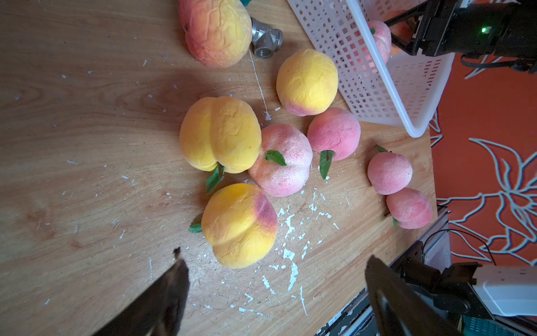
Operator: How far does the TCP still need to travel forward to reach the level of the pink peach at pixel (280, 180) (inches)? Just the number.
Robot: 4.2
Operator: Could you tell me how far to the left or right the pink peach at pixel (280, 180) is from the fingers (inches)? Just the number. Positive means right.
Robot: 0.4
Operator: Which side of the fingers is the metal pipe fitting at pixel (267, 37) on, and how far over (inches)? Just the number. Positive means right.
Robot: -0.2
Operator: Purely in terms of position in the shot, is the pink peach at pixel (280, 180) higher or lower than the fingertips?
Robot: higher
